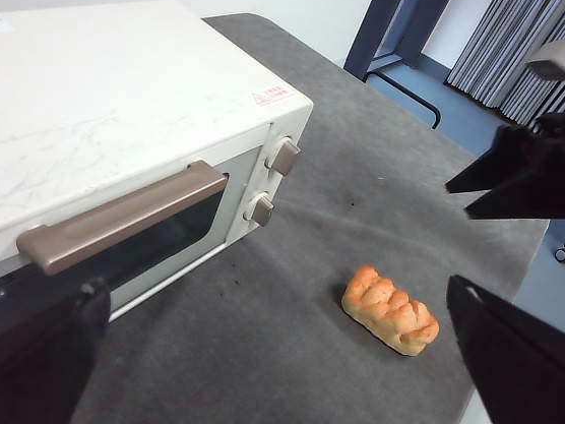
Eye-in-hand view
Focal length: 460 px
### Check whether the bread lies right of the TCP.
Yes.

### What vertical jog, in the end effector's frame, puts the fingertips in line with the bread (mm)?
Roughly 238mm down.

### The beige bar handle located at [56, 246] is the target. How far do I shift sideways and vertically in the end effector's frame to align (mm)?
The gripper should go 119mm left and 47mm down.

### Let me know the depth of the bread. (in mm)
Maybe 488mm.

